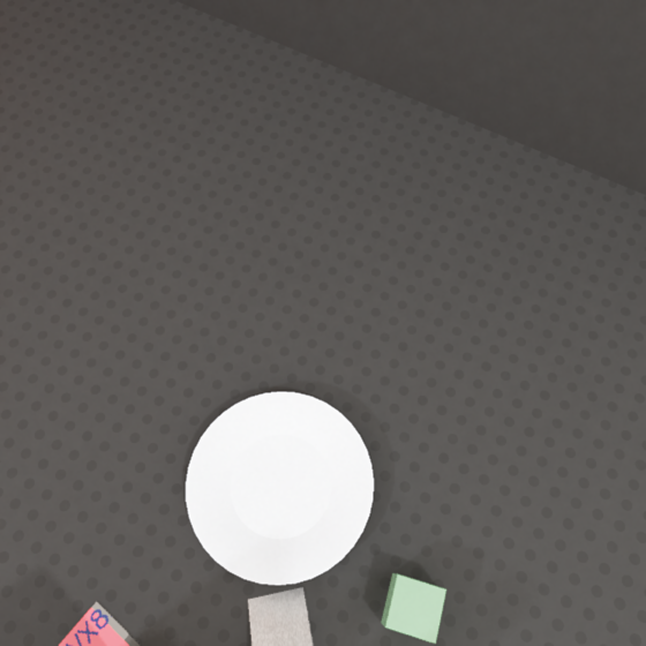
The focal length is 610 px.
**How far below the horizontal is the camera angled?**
68 deg.

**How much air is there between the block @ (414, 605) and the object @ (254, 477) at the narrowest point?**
1.4 inches.

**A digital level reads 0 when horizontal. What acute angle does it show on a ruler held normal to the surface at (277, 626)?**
65 deg.

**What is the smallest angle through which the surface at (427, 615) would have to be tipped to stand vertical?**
90 deg.

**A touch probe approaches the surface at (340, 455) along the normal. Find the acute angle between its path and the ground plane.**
64 deg.

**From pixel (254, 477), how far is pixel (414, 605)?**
6.0 inches.

